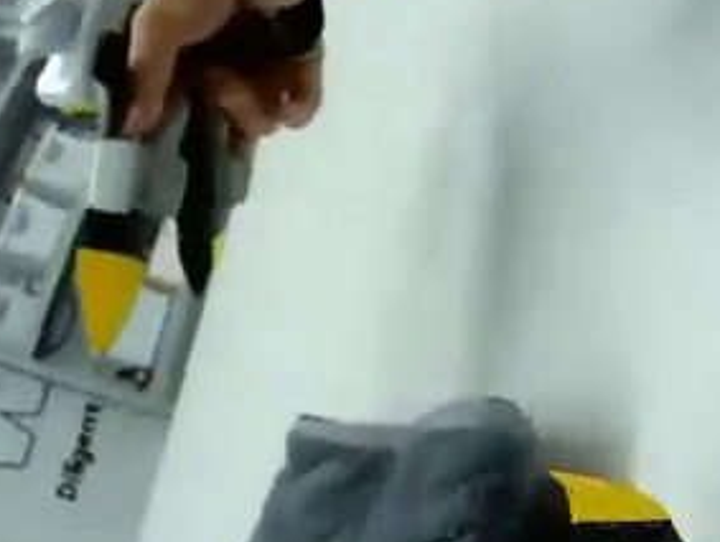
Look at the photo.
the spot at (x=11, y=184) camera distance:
2.45 meters
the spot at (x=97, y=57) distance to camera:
0.21 meters
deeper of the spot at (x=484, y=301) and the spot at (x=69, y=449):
The spot at (x=69, y=449)
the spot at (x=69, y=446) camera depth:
2.32 meters
